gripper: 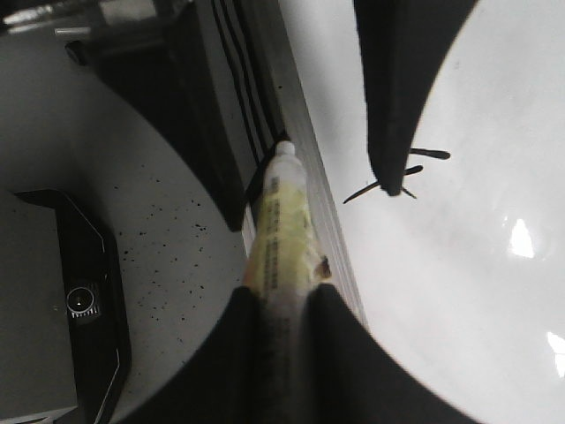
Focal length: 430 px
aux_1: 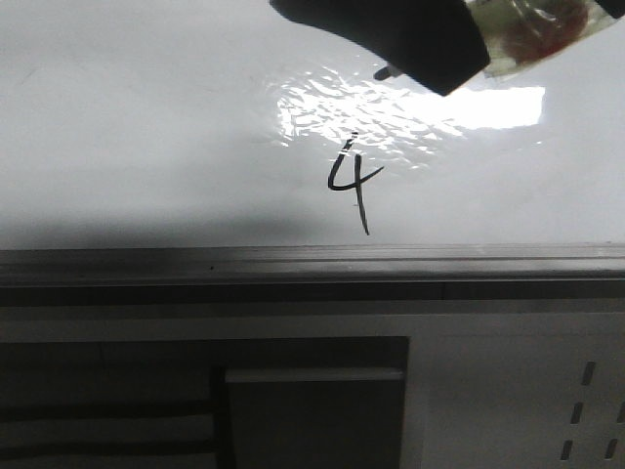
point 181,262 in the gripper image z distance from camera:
1.074 m
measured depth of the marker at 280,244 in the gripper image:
0.120 m
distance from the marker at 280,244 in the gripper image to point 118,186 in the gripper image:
1.066 m
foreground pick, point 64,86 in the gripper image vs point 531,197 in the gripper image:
Point 531,197 in the gripper image
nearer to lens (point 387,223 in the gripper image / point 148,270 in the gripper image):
Point 387,223 in the gripper image
